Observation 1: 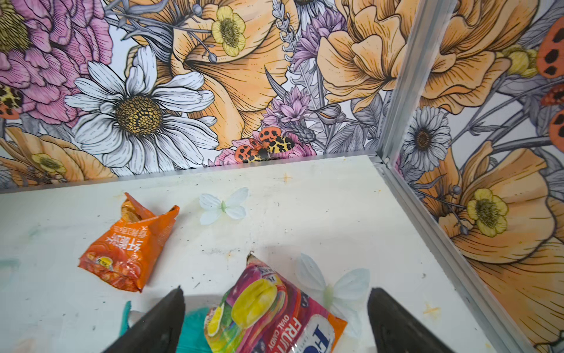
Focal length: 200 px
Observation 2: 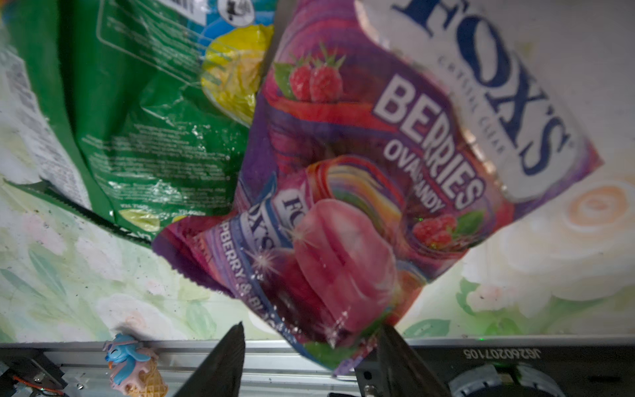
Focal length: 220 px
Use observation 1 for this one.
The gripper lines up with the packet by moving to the left.
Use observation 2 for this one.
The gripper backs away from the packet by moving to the left.
